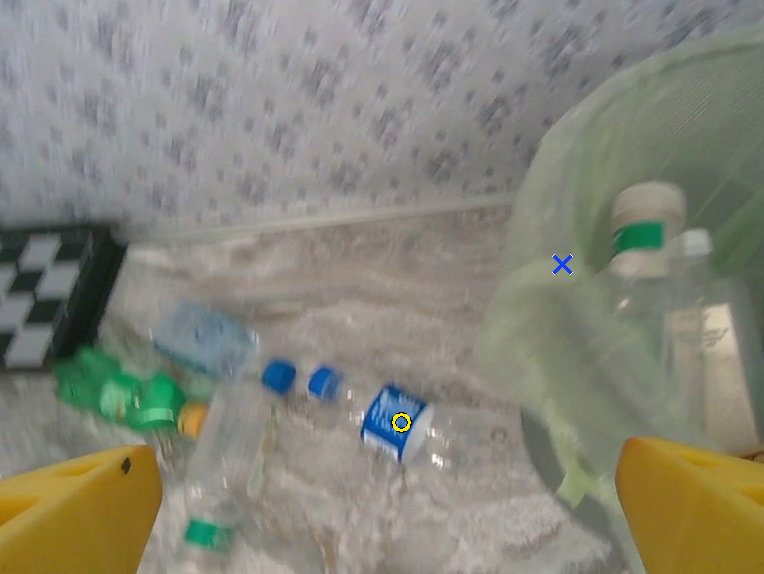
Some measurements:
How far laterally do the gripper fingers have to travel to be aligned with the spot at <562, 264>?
2.6 in to the right
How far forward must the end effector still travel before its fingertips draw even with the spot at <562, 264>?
3.7 in
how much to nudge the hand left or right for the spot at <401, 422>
0.6 in to the right
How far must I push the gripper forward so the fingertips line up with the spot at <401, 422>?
9.0 in
